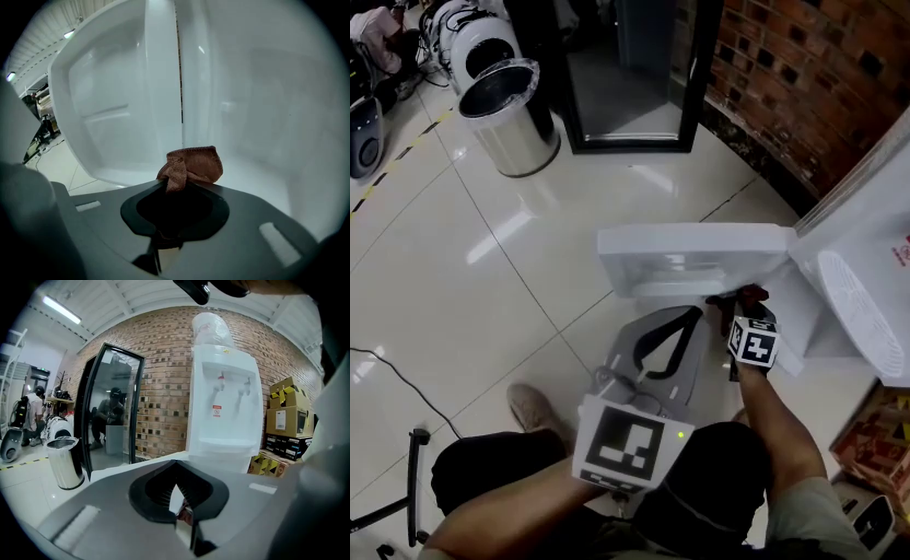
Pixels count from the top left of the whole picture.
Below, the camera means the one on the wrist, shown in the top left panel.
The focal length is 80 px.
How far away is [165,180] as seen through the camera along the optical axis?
0.298ft

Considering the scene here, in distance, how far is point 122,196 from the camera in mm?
55

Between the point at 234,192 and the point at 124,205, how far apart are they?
92mm

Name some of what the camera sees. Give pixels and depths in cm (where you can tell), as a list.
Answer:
- white cabinet wall (263, 109)
- cloth (191, 166): 8.9 cm

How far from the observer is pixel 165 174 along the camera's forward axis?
3.64 inches

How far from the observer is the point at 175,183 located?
85 mm

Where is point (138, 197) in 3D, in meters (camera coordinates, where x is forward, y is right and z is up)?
(0.057, -0.032, -0.050)

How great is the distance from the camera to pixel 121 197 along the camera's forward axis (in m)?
0.053

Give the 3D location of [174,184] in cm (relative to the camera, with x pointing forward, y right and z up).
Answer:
(8.5, -0.2, -5.2)

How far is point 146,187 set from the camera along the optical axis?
73 mm

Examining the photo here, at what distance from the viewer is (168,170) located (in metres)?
0.091

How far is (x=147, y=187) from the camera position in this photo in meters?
0.073
